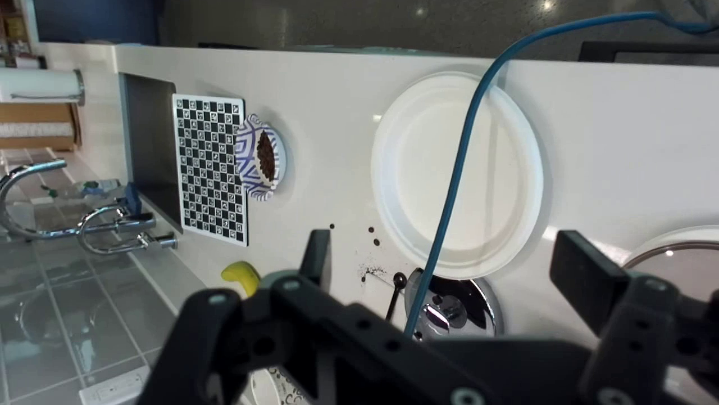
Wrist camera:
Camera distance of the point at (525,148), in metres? 0.376 metres
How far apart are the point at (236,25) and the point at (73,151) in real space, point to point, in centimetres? 122.2 centimetres
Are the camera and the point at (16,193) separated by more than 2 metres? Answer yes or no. no
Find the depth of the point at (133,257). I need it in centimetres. 123.6 centimetres
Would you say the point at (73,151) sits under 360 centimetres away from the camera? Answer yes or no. yes
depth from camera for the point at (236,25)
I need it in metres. 2.656 metres
